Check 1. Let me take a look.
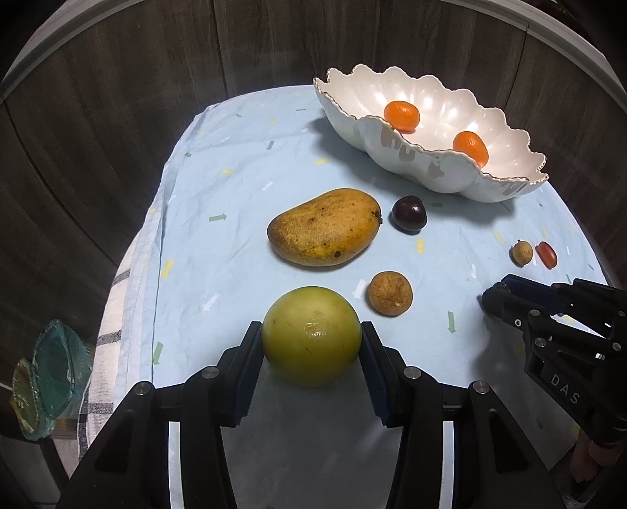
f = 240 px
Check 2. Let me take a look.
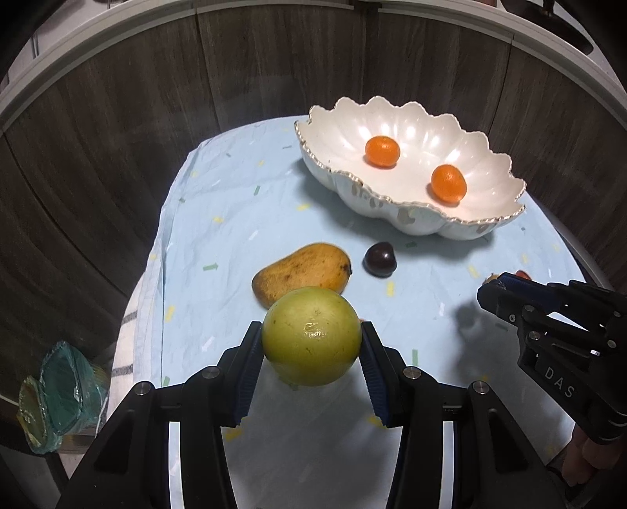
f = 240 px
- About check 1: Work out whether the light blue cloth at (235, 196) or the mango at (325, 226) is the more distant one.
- The light blue cloth
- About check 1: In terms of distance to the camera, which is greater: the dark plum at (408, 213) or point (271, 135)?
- Point (271, 135)
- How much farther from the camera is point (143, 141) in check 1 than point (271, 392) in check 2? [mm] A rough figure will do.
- 170 millimetres
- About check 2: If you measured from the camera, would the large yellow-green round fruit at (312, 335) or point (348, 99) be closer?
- The large yellow-green round fruit at (312, 335)
